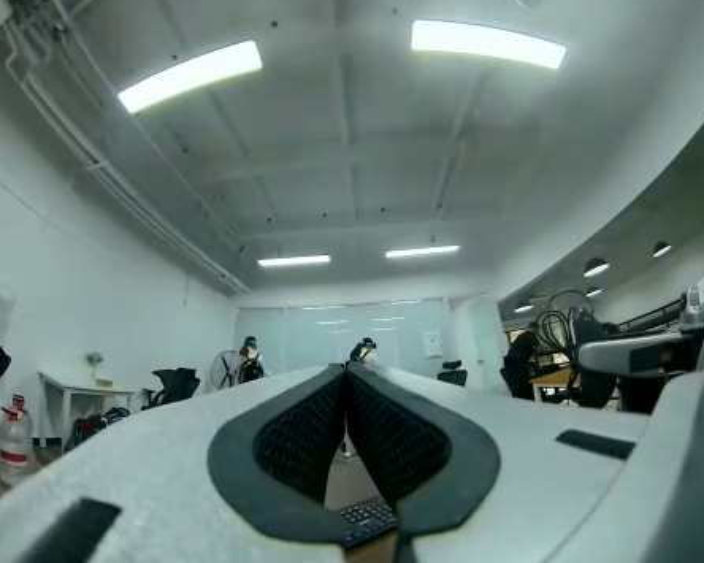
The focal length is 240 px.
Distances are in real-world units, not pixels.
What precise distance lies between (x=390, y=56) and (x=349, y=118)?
85.0 cm

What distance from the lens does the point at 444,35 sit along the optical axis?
0.933 metres

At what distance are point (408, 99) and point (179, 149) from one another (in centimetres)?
299.9

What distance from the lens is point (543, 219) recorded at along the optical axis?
3.114m

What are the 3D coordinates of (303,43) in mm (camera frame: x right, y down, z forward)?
(-408, -2115, 1500)

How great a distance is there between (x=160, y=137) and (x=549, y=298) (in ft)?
29.936

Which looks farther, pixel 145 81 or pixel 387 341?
pixel 387 341

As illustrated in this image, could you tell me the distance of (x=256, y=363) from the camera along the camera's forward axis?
3.046 meters

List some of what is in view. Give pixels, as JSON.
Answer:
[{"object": "keyboard", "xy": [367, 520]}]

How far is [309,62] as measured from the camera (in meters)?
1.718

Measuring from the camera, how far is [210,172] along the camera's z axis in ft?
9.228

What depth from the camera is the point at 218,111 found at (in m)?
2.034

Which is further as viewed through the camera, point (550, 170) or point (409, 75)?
point (550, 170)

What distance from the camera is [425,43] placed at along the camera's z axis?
39.05 inches

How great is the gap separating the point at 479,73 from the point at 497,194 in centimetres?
237.6

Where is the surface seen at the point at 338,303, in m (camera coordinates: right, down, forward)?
(-0.259, 0.438, 4.702)

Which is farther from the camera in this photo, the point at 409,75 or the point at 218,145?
the point at 218,145

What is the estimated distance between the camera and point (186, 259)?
351.2 centimetres
